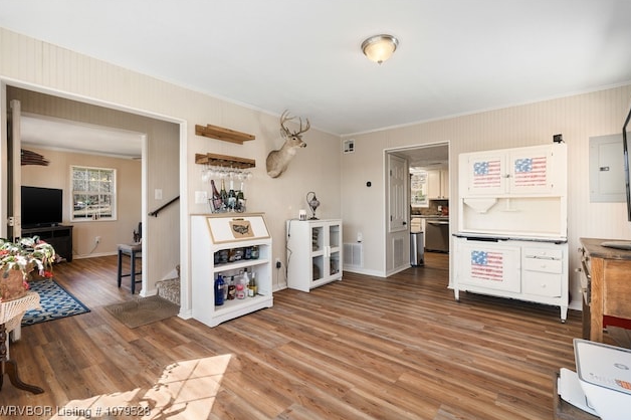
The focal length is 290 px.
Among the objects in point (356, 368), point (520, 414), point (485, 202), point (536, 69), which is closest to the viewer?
point (520, 414)

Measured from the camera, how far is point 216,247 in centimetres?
298

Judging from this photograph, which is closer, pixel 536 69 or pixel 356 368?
pixel 356 368

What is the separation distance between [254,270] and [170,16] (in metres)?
2.70

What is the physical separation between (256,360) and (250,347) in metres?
0.24

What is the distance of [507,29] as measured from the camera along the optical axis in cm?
218

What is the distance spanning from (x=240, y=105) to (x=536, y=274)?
13.0 ft

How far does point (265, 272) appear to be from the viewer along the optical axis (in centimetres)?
359

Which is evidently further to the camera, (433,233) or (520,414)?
(433,233)

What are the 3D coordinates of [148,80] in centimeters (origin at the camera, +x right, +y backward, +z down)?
(-164, -289, -127)

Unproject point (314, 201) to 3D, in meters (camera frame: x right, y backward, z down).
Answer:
(-0.01, -4.71, -0.14)

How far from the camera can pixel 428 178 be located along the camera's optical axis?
8.35 metres

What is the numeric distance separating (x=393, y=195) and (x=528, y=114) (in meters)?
2.21

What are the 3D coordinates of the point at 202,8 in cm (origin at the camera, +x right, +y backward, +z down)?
(-74, -194, -133)

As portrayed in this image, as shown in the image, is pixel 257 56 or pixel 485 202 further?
pixel 485 202

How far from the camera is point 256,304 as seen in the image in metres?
3.38

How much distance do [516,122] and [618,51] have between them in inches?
51.0

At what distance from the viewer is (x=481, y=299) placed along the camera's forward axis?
12.3 ft

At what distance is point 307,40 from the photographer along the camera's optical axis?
2.32 meters

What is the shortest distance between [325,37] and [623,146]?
3124mm

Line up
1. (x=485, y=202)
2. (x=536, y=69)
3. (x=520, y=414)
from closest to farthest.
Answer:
(x=520, y=414) → (x=536, y=69) → (x=485, y=202)

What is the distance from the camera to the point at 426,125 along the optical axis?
177 inches

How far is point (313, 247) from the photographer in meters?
4.42
